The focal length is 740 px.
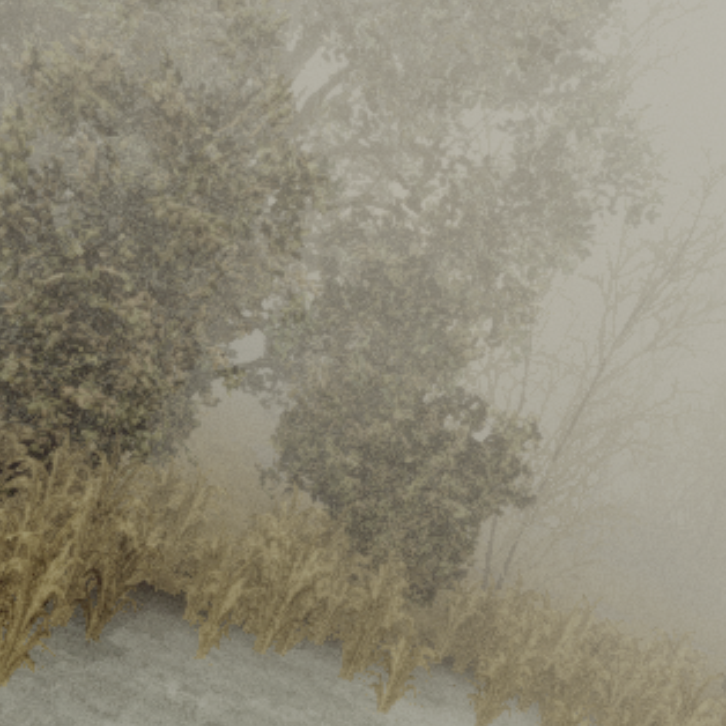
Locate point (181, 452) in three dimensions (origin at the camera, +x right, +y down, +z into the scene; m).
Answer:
(-4.95, 2.46, 19.37)

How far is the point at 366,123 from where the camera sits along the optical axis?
15185 mm

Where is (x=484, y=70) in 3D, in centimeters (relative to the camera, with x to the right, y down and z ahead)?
(215, -539, 1484)

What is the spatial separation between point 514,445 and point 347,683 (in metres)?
5.03

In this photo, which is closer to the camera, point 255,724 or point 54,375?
point 255,724

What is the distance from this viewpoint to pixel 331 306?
1460cm

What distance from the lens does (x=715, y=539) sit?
30688 millimetres

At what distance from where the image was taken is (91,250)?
9.10 meters

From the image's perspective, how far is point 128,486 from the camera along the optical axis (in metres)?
9.81

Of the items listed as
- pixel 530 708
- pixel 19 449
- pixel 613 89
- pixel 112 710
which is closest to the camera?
pixel 112 710

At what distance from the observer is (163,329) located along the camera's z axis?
9.98 m

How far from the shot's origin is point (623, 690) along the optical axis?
40.2 feet

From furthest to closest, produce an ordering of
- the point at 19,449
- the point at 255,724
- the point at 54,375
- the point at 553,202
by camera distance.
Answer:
the point at 553,202 → the point at 19,449 → the point at 54,375 → the point at 255,724

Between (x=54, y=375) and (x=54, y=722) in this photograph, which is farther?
(x=54, y=375)

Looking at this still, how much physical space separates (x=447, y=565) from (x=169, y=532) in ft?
16.6

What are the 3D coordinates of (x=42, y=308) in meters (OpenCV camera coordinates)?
(-4.04, -0.66, 8.92)

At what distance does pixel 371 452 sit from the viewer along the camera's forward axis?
547 inches

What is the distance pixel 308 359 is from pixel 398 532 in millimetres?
6538

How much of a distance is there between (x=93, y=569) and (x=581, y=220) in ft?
39.7

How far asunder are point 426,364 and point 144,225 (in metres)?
6.85

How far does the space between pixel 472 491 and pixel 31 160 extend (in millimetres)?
11336

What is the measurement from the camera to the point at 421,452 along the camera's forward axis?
13270 millimetres

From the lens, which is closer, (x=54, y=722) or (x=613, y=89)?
(x=54, y=722)
